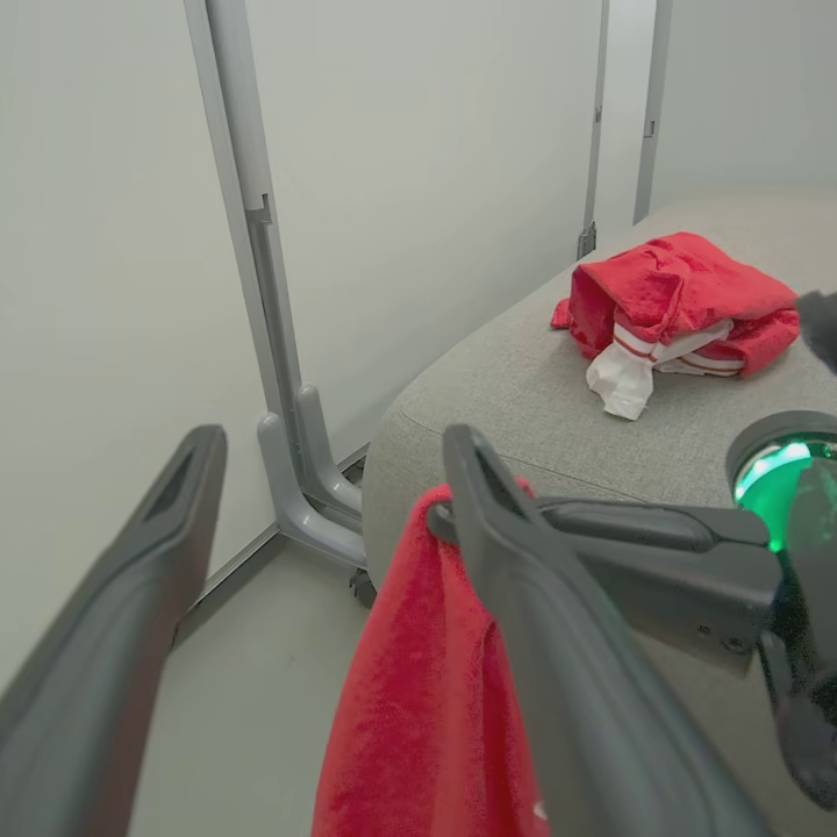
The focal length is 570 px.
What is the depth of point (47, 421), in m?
0.509
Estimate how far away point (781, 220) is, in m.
0.773
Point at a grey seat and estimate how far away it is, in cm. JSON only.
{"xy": [506, 385], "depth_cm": 49.9}
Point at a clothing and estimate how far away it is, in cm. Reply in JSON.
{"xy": [671, 309], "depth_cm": 38.1}
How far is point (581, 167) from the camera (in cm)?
137.1
